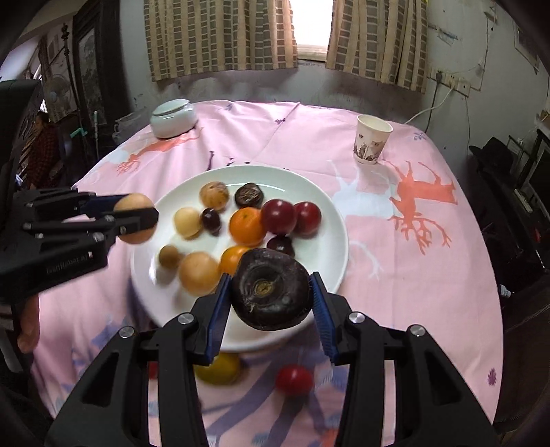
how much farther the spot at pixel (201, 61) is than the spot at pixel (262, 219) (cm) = 66
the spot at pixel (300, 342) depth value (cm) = 18
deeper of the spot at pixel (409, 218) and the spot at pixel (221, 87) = spot at pixel (221, 87)
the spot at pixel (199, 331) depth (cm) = 7
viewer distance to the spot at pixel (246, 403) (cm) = 14
